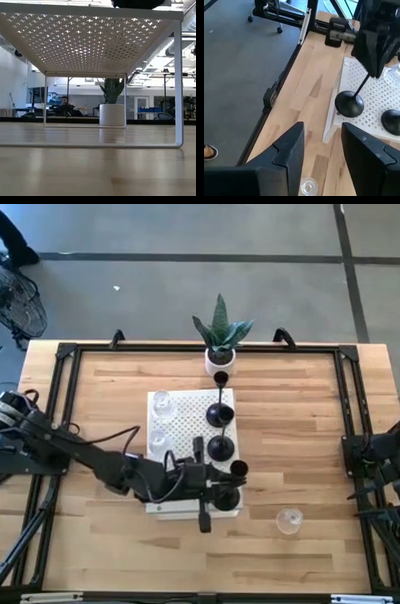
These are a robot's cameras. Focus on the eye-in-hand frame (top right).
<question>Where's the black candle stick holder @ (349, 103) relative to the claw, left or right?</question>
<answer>Right, I think.</answer>
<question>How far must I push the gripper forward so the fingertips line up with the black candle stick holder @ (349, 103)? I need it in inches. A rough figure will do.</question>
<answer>11 inches or so.</answer>
